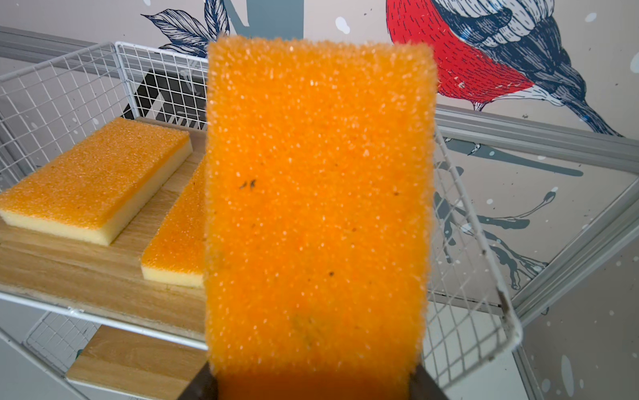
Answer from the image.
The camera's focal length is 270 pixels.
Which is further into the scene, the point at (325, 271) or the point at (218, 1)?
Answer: The point at (218, 1)
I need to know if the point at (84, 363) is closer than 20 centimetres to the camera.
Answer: Nope
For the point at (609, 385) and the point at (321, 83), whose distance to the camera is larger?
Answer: The point at (609, 385)
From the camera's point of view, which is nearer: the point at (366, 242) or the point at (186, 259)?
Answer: The point at (366, 242)
